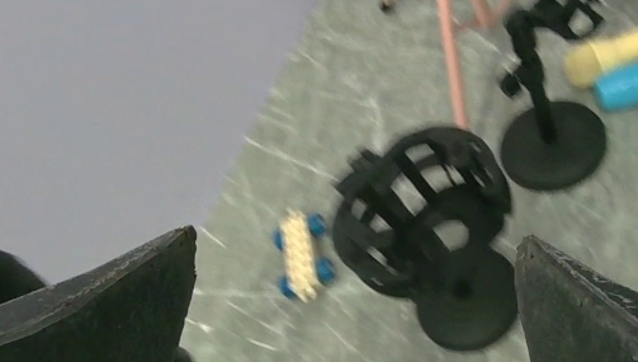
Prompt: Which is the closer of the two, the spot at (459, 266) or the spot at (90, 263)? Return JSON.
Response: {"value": "spot at (459, 266)"}

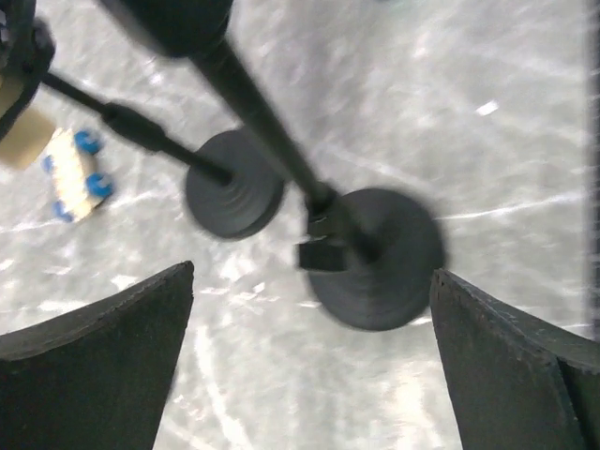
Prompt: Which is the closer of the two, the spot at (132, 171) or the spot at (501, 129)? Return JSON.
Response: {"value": "spot at (501, 129)"}

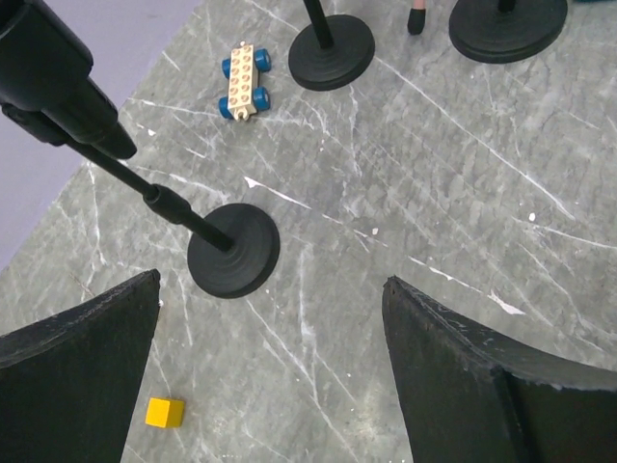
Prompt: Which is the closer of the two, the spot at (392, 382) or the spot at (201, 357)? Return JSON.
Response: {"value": "spot at (392, 382)"}

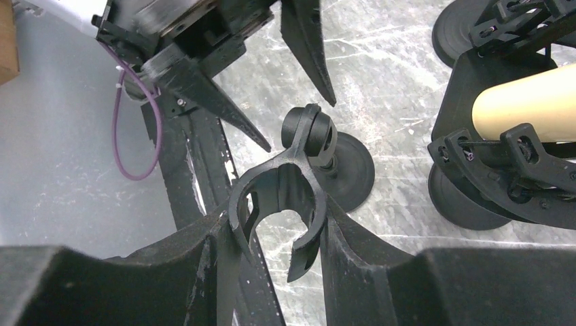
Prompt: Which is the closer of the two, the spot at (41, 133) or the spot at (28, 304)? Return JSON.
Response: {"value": "spot at (28, 304)"}

